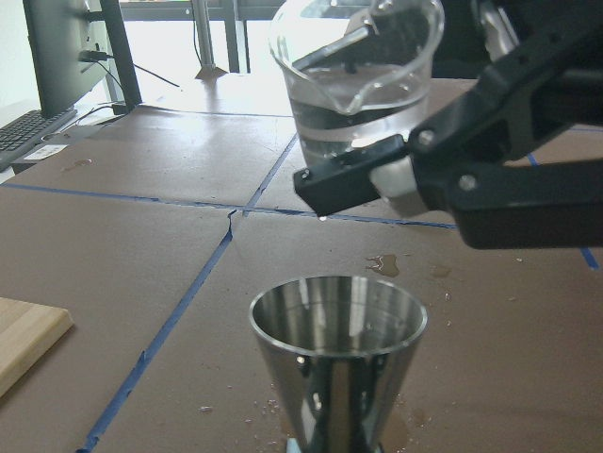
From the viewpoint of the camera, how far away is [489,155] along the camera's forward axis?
12.6 centimetres

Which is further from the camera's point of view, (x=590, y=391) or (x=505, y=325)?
(x=505, y=325)

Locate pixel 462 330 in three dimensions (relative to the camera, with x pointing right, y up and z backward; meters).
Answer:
(0.140, -0.089, -0.383)

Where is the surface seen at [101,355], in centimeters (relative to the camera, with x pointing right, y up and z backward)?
(-16.9, -10.6, -36.9)

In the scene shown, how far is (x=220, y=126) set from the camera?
2.881ft

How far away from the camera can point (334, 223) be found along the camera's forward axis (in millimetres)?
547

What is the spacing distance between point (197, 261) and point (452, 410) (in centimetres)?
29.4

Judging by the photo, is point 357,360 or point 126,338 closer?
point 357,360

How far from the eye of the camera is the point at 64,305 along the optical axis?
424 mm

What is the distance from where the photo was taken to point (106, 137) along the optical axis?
837 mm

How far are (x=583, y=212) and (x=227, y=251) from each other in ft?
1.39

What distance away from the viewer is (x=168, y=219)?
563 mm

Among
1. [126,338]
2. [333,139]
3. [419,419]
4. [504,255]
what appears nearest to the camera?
[333,139]

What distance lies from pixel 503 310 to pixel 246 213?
32.4 cm

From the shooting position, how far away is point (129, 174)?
687 mm

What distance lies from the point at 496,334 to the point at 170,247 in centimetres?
35.2

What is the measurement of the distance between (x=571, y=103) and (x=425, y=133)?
0.129 feet

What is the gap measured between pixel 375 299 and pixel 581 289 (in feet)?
1.10

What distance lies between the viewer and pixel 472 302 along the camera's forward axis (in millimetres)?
415

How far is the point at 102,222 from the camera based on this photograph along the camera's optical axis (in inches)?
22.09

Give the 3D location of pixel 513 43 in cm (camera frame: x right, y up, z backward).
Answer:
(6.4, 5.6, -13.2)

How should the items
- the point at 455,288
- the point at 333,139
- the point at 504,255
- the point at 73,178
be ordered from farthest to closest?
the point at 73,178 → the point at 504,255 → the point at 455,288 → the point at 333,139

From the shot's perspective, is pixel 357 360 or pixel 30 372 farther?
pixel 30 372
